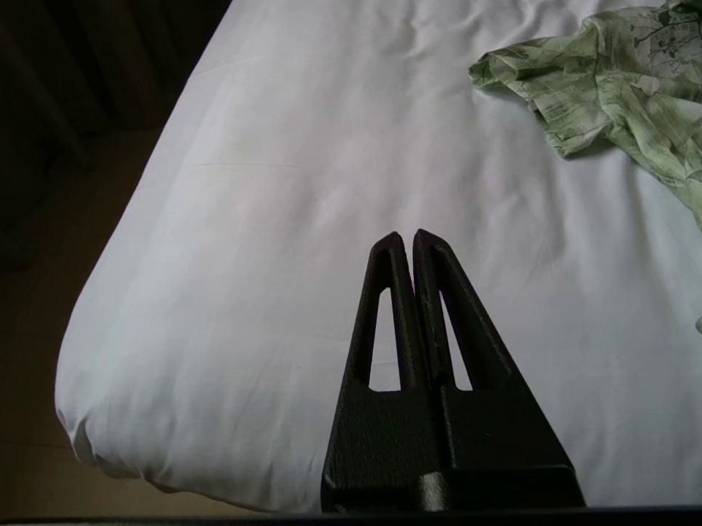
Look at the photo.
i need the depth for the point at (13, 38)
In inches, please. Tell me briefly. Measured from the camera, the point at (13, 38) is 37.2 in away.
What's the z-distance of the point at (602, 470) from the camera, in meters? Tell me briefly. The point at (602, 470) is at a depth of 0.252 m.
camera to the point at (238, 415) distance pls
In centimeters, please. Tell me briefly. The estimated depth of the point at (238, 415) from the camera is 25.6 cm.
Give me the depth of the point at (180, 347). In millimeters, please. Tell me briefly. The camera is separated from the point at (180, 347) by 271 mm.
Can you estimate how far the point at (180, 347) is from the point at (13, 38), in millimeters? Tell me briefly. Taking depth into account, the point at (13, 38) and the point at (180, 347) are 1004 mm apart.
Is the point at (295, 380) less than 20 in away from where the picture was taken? Yes.
